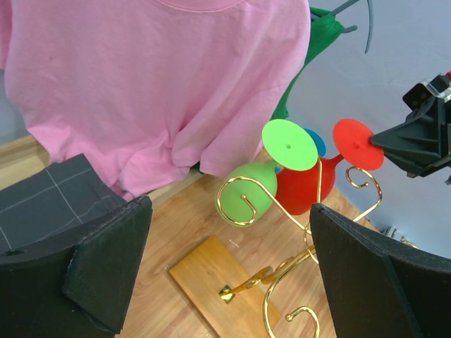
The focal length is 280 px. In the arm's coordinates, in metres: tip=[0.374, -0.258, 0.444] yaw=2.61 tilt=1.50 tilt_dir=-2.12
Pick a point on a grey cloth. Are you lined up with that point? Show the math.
Grey cloth: pixel (66, 195)
Spot straight below the gripper: (146, 315)
Offset right in the image ≈ -0.181 m
Offset up in the image ≈ 0.171 m
Image right, in the arm's axes = (cos(yaw), sin(yaw)) = (cos(2.61), sin(2.61)) = (-0.862, 0.507)
Image up, in the arm's axes = (-sin(yaw), cos(yaw)) = (-0.507, -0.862)
Move = offset right × image right + offset up × image up = -0.181 × (-0.862, 0.507) + 0.171 × (-0.507, -0.862) = (0.069, -0.239) m
New position = tip + move = (0.374, -0.258) + (0.069, -0.239) = (0.443, -0.497) m
Length of the move = √(0.069² + (-0.239)²) = 0.249 m
Lined up (within 0.02 m)? 0.249 ≥ 0.02, so no
